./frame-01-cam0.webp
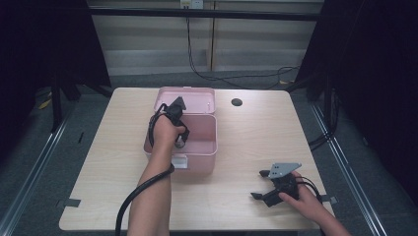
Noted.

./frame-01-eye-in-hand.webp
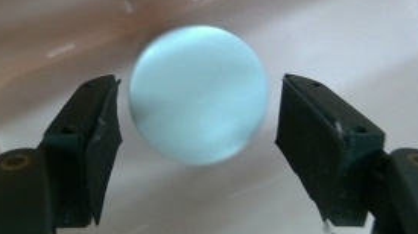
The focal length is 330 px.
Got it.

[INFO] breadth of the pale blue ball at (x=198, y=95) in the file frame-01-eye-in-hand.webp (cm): 4.0
